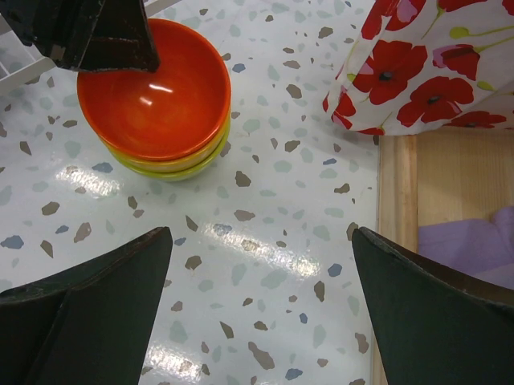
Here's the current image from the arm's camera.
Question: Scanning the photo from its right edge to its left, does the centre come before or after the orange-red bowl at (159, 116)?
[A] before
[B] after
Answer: A

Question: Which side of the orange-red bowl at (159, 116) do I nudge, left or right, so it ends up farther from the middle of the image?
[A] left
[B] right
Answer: B

